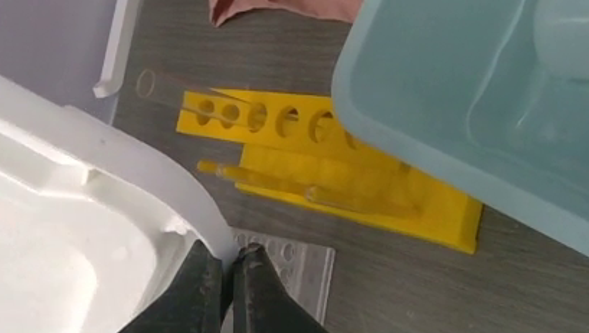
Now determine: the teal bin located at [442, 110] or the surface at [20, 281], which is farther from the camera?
the teal bin located at [442, 110]
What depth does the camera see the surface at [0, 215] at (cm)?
about 15.8 cm
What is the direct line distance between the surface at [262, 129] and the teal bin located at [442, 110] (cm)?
about 13.0 cm
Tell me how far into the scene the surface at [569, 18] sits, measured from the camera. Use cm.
about 33.9 cm
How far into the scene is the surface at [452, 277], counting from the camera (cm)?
about 41.9 cm
